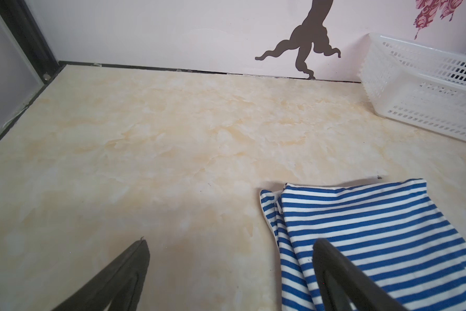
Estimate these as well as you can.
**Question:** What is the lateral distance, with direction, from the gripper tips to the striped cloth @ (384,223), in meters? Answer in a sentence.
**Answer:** The sideways correction needed to align the end effector with the striped cloth @ (384,223) is 0.191 meters right.

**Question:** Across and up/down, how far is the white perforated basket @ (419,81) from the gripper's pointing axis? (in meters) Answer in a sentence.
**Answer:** In the tool frame, pointing the fingers straight at the white perforated basket @ (419,81) calls for a shift of 0.350 meters right and 0.049 meters up.

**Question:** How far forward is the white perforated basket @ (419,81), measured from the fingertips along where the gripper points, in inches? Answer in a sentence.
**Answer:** Ignoring sideways offset, the white perforated basket @ (419,81) is ahead of the fingertips along the approach axis by 10.7 inches.

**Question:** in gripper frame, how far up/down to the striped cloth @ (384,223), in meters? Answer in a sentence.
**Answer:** For the arm to point straight at the striped cloth @ (384,223), its up/down shift in the gripper's own frame is 0.083 meters down.

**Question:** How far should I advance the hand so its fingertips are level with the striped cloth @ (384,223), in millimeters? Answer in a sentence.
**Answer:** The approach-axis offset between the TCP and the striped cloth @ (384,223) is 91 millimeters.

